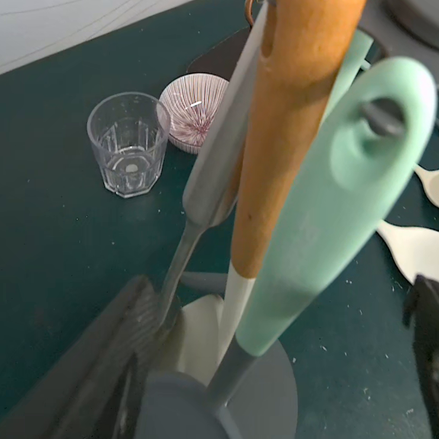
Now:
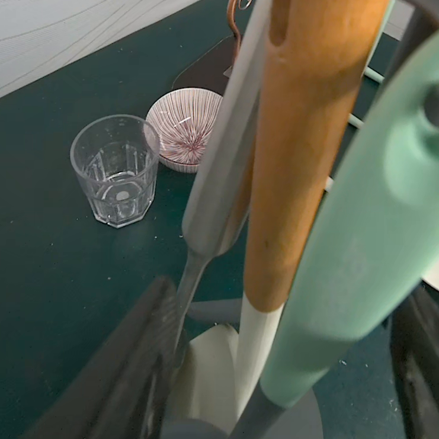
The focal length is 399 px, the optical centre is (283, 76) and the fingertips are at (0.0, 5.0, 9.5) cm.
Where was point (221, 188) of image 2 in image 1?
[220, 168]
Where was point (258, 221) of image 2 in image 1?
[244, 198]
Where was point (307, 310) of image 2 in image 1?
[275, 268]
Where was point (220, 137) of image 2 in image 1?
[221, 124]
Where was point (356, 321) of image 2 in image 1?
[310, 277]
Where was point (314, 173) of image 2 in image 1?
[290, 161]
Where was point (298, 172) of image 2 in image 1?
[277, 159]
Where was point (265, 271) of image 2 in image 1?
[248, 239]
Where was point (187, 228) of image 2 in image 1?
[187, 200]
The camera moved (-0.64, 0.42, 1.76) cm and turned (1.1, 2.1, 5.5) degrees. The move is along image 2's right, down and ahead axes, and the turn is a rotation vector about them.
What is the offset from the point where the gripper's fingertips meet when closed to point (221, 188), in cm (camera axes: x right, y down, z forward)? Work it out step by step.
Match in image 1: (220, 168)
Lens distortion: small
With the camera's turn undone = (220, 168) rotated by (-1.1, -2.1, -5.5) degrees = (214, 183)
Shift in x = 214 - 221 = -7 px, too small to triangulate
Depth by eye ≈ 12.5 cm
Right of the camera ≈ -2.0 cm
Down from the camera ≈ 3.3 cm
From the fingertips = (right, down, depth) - fingertips = (-2.0, 3.3, 12.5) - (0.0, 5.0, 9.5) = (-2.0, -1.7, 3.0) cm
Would the fingertips close on that exact spot? no
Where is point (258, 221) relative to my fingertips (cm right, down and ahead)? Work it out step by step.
Match in image 1: (244, 198)
Lens distortion: small
With the camera's turn undone = (244, 198) rotated by (-1.1, -2.1, -5.5) degrees = (241, 211)
Shift in x = 241 - 258 = -17 px
Pixels from centre = 241 - 283 = -42 px
Depth = (focal length × move right - pixels from centre × move ahead) / shift = (399 × (-0.64) - (-42) × 1.76) / (-17) = (-255.36 - (-73.92)) / (-17) = -181.44 / (-17) = 10.7 cm
Right of the camera ≈ -0.7 cm
Down from the camera ≈ 3.6 cm
From the fingertips = (right, down, depth) - fingertips = (-0.7, 3.6, 10.7) - (0.0, 5.0, 9.5) = (-0.7, -1.4, 1.2) cm
Would the fingertips close on that exact spot? no
